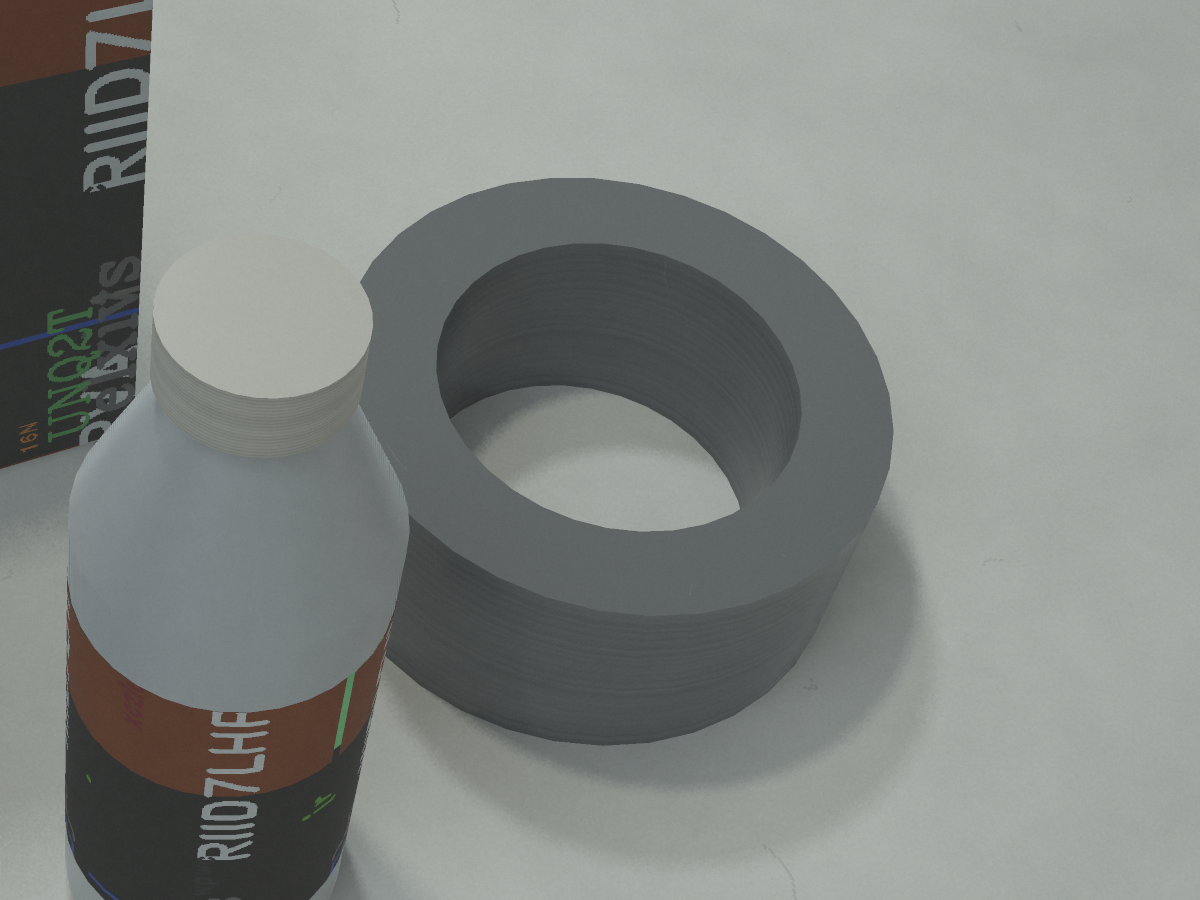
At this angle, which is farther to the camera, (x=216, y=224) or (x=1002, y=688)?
(x=216, y=224)

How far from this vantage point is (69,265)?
42.9 cm

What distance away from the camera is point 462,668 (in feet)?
1.452

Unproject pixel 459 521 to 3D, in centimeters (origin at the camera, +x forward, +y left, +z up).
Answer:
(42.2, 2.7, -1.4)

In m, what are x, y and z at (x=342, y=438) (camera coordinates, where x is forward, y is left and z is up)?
(0.318, 0.037, 0.002)

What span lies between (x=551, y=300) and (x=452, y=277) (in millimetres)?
33

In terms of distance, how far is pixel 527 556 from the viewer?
0.420 metres

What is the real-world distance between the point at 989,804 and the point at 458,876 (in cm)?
11.4

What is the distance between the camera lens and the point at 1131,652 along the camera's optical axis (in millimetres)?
496

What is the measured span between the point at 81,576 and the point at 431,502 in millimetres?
104

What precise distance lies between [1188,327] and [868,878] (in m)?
0.192

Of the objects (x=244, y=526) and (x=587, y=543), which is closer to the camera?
(x=244, y=526)

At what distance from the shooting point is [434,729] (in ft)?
1.473

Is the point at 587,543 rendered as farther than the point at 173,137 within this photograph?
No

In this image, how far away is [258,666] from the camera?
0.328 meters

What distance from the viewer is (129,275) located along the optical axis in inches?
17.32

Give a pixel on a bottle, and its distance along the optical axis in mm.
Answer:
(230, 589), 319 mm

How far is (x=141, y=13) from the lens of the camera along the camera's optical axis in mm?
388
